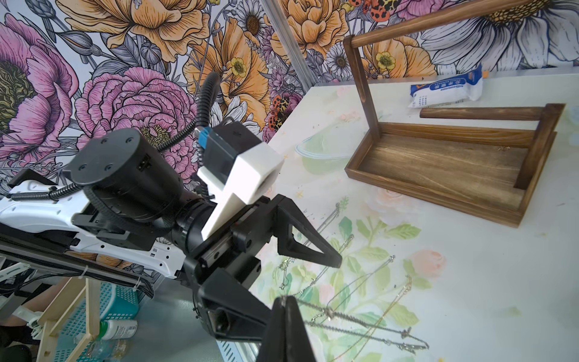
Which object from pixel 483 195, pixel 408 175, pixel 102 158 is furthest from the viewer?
pixel 408 175

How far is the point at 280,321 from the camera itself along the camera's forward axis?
75 millimetres

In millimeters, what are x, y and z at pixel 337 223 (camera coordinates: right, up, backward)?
(126, -77, -480)

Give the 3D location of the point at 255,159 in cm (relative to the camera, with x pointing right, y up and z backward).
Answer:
(-1.9, 1.7, -13.0)

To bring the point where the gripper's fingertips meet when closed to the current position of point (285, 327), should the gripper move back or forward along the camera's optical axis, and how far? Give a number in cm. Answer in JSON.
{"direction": "back", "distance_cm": 2.3}

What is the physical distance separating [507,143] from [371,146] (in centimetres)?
24.2

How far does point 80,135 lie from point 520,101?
1.022 meters

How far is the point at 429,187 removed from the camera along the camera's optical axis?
0.408 m

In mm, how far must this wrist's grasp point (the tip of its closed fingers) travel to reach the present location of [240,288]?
62

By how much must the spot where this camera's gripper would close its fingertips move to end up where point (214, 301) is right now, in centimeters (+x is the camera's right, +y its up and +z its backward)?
(-4.8, -2.0, -4.2)

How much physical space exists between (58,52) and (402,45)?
2.850 ft

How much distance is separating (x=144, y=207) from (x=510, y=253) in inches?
18.99

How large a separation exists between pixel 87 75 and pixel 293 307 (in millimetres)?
735

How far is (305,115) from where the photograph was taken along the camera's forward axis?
2.579 feet

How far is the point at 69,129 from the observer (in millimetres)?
524

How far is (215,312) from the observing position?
0.140 meters

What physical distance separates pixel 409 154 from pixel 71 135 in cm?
85.2

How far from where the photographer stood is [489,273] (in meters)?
0.303

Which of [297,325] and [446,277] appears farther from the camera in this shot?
[446,277]

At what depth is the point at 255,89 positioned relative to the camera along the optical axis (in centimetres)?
79.8

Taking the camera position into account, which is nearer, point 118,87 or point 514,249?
point 514,249

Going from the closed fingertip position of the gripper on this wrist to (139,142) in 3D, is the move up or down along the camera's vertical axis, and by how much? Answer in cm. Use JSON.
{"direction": "up", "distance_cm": 8.6}

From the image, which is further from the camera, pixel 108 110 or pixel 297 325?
pixel 108 110

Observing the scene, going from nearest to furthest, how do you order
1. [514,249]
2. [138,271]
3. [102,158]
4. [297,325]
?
[297,325] < [102,158] < [514,249] < [138,271]

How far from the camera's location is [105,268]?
25.89 inches

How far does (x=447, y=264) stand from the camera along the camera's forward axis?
33.4 centimetres

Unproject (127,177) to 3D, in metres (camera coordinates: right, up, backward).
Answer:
(-0.120, 0.008, -0.156)
